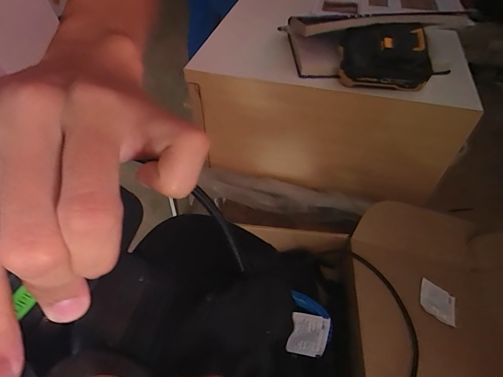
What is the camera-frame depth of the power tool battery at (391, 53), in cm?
41.7
